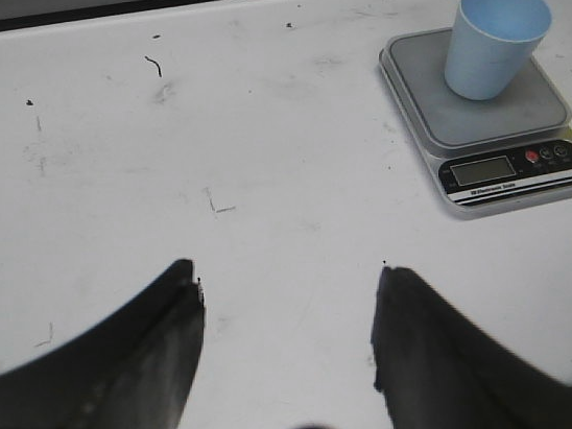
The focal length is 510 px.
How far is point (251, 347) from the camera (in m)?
0.383
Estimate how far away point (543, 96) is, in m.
0.486
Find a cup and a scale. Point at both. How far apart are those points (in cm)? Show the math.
Cup: pixel (502, 19), depth ≈ 45.3 cm
Scale: pixel (504, 152), depth ≈ 46.4 cm
Difference across the image ≈ 11.7 cm
Depth difference = 46.4 - 45.3 = 1.1 cm
Total distance = sqrt(difference across the image^2 + depth difference^2) = sqrt(11.7^2 + 1.1^2) = 11.8 cm
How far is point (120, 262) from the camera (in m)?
0.415
